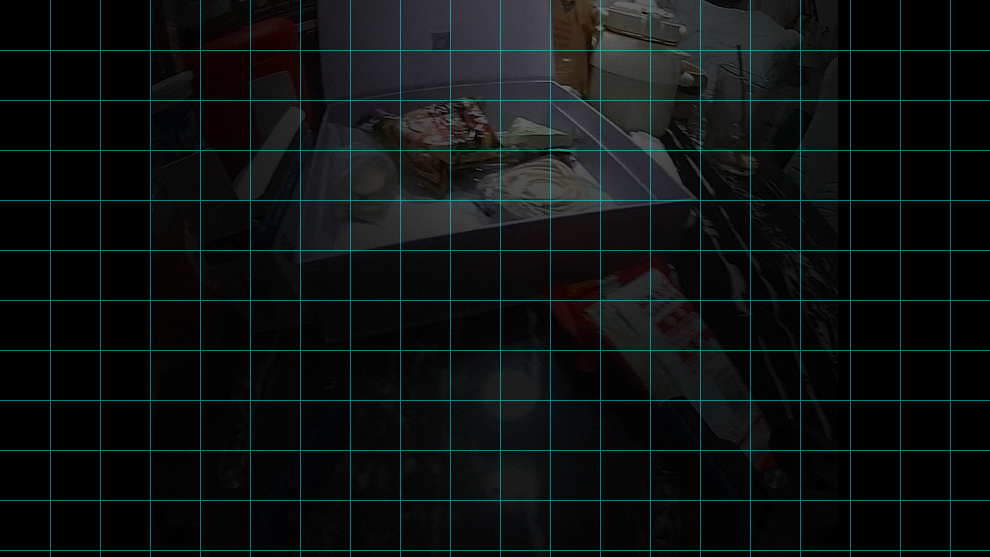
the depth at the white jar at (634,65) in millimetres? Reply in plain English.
The white jar at (634,65) is at a depth of 309 mm.

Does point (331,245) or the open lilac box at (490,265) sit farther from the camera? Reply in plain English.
Between point (331,245) and the open lilac box at (490,265), the one lying at greater depth is point (331,245).

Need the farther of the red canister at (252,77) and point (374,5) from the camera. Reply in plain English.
Checking the red canister at (252,77) against point (374,5), the farther from the camera turns out to be point (374,5).

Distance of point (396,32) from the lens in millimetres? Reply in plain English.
The camera is separated from point (396,32) by 288 mm.

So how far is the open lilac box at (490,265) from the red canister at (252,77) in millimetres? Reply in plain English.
The open lilac box at (490,265) and the red canister at (252,77) are 202 mm apart.

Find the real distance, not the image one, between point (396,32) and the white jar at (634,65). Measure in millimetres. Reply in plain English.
Measured point to point, point (396,32) and the white jar at (634,65) are 223 mm apart.

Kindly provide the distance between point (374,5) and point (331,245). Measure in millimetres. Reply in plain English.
The 3D distance between point (374,5) and point (331,245) comes to 228 mm.

